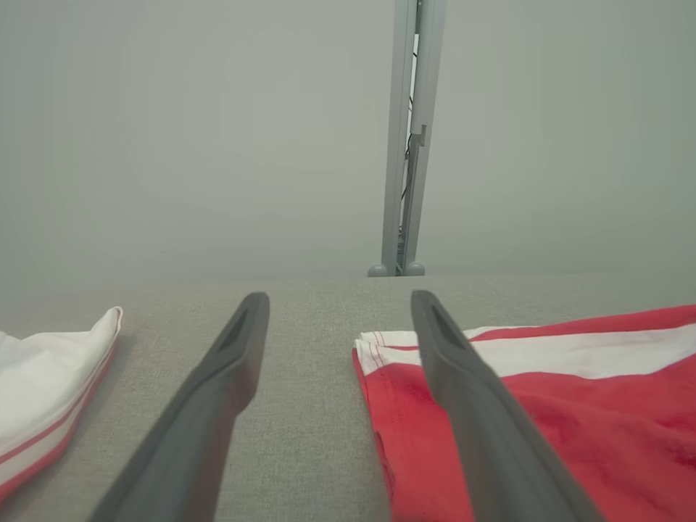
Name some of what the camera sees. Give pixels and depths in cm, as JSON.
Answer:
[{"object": "garment", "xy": [607, 392], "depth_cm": 22.7}]

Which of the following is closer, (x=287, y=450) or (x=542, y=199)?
(x=287, y=450)

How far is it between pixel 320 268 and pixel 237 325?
0.635m

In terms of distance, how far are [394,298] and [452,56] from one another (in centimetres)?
42.3

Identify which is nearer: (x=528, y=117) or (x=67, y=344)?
(x=67, y=344)

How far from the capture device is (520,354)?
0.260 meters

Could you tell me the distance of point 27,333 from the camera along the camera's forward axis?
12.99 inches

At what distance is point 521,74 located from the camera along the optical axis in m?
0.578

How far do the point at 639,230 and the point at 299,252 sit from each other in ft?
2.214

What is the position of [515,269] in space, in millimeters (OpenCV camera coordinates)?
(350, 18, 742)

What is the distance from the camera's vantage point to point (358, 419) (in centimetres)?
23.0

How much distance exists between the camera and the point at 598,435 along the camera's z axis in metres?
0.179

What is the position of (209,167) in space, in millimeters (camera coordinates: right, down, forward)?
(-241, -164, 628)

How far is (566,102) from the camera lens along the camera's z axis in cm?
59.6

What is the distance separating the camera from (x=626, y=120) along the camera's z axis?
60.7 cm

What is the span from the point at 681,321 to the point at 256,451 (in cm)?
31.5

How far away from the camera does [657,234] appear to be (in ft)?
2.297

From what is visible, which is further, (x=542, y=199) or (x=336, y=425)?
(x=542, y=199)
